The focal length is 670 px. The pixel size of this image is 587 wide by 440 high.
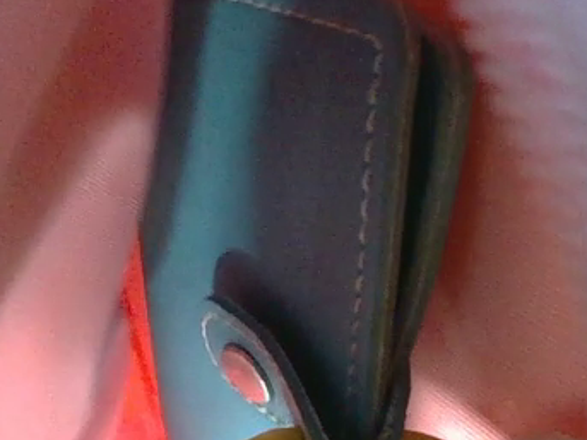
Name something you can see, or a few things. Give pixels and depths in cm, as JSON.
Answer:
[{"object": "dark blue booklet", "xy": [284, 192], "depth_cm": 8.3}]

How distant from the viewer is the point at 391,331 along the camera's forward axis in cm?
7.7

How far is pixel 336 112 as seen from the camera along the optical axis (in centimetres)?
7.3

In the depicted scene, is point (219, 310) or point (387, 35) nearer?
point (387, 35)

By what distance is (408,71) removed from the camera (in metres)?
0.065

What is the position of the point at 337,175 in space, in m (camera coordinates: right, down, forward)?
(0.005, -0.005, 0.075)

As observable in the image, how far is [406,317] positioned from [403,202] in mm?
14

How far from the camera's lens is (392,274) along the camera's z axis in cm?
7.4

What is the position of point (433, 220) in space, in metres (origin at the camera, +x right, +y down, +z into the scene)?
(0.015, 0.000, 0.070)

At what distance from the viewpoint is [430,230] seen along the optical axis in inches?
2.80

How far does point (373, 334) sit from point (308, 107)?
0.089 ft

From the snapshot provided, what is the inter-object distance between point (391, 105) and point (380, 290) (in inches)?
0.81

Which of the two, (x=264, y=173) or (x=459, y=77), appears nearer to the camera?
(x=459, y=77)

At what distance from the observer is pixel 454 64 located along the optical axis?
64 millimetres

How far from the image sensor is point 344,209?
7.5 centimetres

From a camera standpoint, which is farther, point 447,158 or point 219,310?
point 219,310

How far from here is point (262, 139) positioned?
0.085 meters
